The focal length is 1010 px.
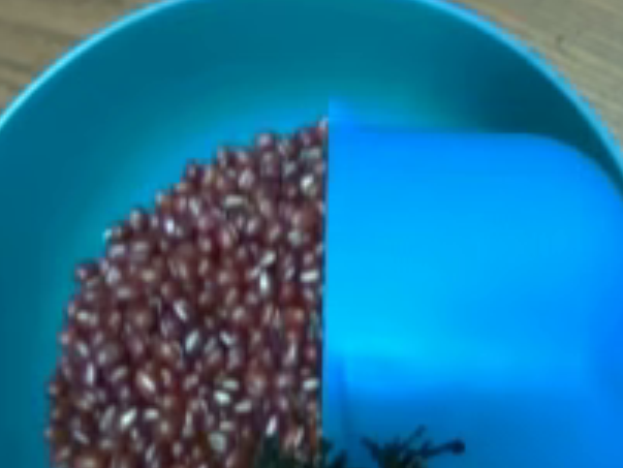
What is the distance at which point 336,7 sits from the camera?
0.799 ft

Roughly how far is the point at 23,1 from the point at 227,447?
0.192 m

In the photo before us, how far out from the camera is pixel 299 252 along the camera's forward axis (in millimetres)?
270

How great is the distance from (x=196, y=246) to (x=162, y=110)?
0.038 meters

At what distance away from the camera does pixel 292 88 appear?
0.902 ft

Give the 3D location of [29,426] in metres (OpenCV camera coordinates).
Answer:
(-0.070, 0.047, 0.260)

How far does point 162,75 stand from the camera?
0.849ft

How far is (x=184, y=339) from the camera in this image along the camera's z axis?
0.266 meters

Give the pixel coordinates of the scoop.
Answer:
(506, 333)

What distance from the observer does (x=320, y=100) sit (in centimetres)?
27.8

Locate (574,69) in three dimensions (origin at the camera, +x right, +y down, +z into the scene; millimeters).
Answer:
(89, -55, 331)

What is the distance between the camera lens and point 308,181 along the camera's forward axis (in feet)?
0.912

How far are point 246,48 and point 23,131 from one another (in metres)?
0.059

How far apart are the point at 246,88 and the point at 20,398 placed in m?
0.098

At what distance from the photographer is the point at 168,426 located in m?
0.260
